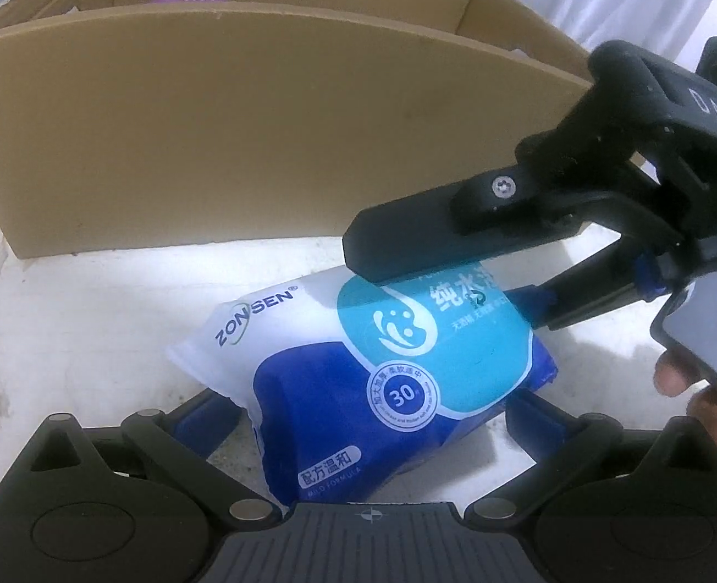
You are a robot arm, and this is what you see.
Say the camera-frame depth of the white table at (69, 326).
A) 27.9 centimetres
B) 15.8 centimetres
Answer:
B
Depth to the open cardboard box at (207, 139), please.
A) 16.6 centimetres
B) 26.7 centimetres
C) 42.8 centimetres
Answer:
A
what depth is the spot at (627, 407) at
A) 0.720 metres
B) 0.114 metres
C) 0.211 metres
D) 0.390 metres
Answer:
C
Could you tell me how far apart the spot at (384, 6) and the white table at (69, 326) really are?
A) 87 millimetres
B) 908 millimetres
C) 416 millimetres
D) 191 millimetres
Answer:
C
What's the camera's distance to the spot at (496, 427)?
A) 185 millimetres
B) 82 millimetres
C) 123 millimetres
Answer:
A
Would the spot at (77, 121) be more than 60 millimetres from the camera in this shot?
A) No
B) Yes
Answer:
B
